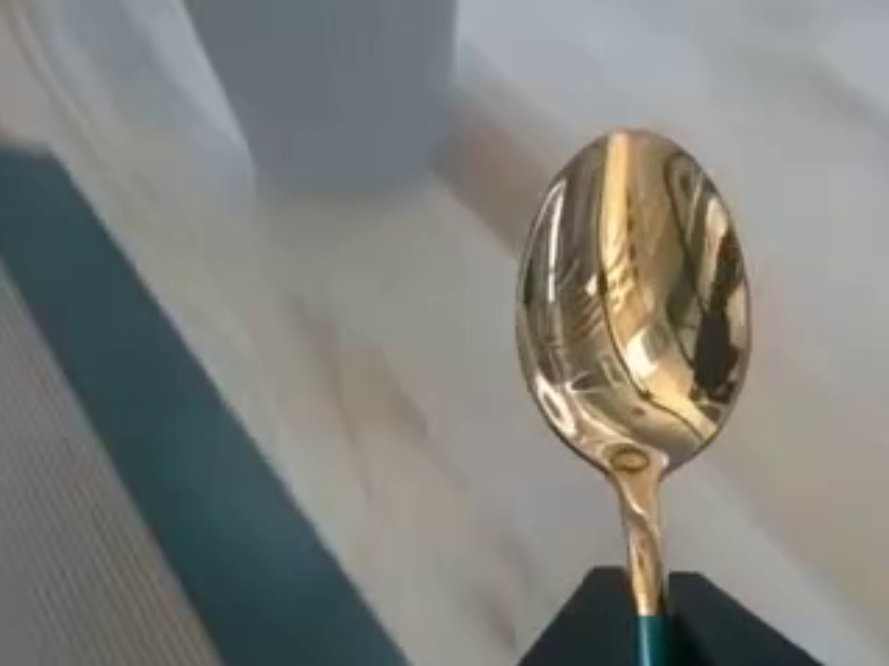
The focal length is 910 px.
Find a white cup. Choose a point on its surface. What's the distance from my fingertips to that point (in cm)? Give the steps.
Where the fingertips would meet: pixel (650, 605), depth ~ 10.9 cm
White cup: pixel (321, 18), depth ~ 19.7 cm
Ahead = object depth - fingertip depth = 19.7 - 10.9 = 8.8 cm
Right of the fingertips ~ -6.3 cm
Down from the fingertips ~ -11.3 cm
Distance = sqrt(ahead**2 + right**2 + down**2) = sqrt(8.8**2 + (-6.3)**2 + (-11.3)**2) = 15.6 cm
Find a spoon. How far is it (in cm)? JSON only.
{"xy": [631, 291], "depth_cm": 12.1}
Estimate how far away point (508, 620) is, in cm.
16.5
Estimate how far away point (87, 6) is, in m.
0.328
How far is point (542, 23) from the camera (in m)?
0.317
